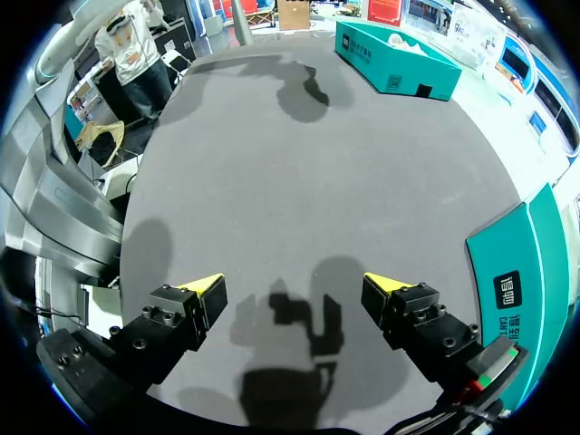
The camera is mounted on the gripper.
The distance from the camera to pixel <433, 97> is 39 cm.
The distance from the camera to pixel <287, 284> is 23 cm.
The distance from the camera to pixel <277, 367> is 18 cm.
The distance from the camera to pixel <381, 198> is 27 cm.
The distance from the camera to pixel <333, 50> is 56 cm.
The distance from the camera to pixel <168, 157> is 34 cm.
